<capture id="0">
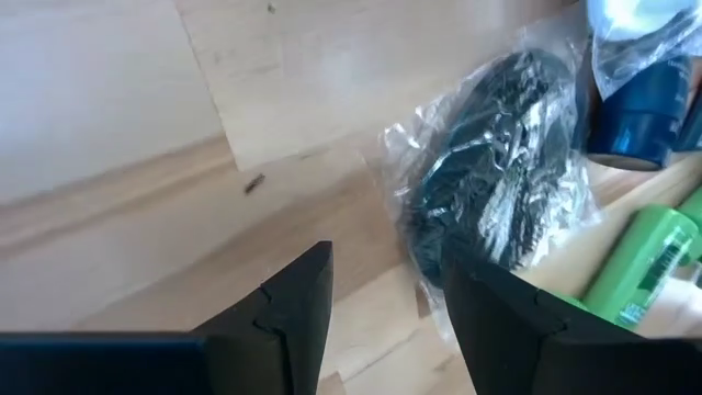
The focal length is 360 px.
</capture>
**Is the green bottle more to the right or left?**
Right.

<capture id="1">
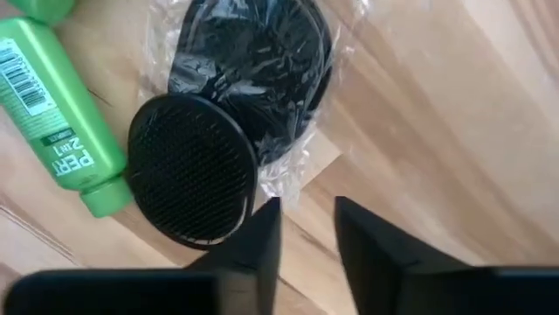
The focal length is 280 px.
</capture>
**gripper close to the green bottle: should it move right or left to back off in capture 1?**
Right.

